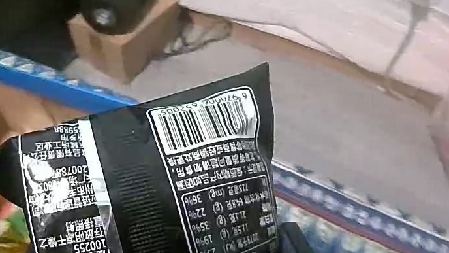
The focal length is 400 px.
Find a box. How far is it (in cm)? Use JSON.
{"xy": [119, 55], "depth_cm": 89.1}
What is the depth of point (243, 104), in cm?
10.5
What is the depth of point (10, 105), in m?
0.387
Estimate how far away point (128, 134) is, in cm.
10.0
